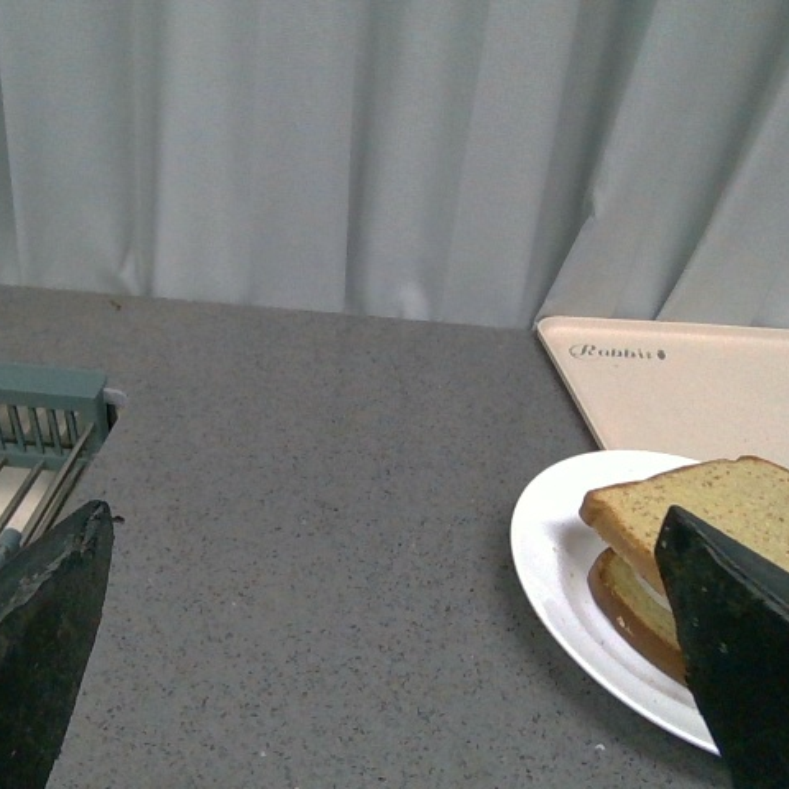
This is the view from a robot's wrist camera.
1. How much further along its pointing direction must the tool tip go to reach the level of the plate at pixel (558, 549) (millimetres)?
225
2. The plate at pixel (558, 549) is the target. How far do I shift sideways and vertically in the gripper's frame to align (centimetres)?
right: 14, down: 21
